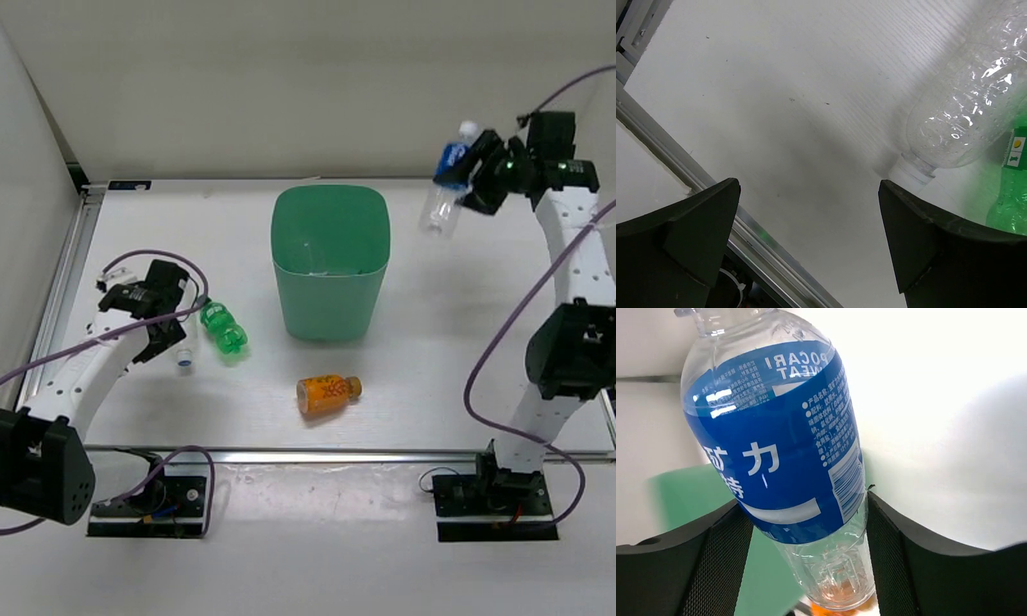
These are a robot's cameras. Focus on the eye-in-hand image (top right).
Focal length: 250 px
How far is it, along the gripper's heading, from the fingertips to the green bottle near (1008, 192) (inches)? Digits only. 0.8
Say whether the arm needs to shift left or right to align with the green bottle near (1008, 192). right
